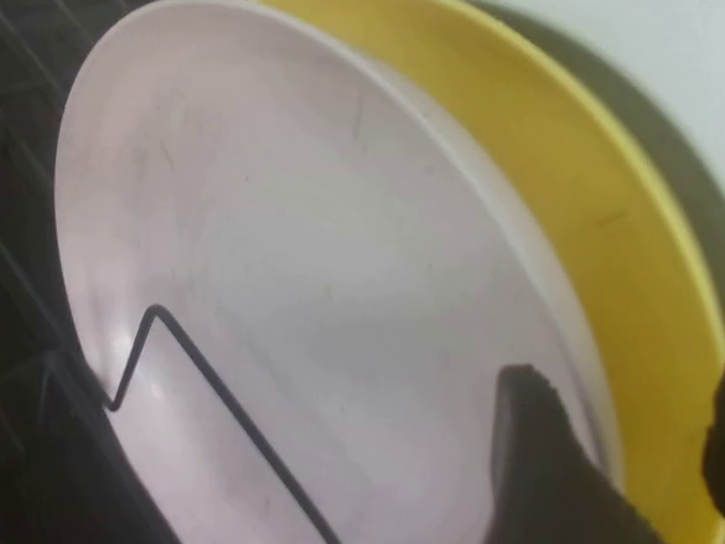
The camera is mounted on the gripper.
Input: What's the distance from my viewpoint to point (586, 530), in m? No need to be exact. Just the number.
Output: 0.07
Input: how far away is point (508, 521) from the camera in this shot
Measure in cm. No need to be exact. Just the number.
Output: 7
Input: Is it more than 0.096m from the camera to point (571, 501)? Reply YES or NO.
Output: NO
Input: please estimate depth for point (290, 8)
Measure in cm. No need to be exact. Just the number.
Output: 17
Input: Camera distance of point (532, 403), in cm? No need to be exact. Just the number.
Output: 10
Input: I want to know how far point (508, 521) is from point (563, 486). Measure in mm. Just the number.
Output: 9
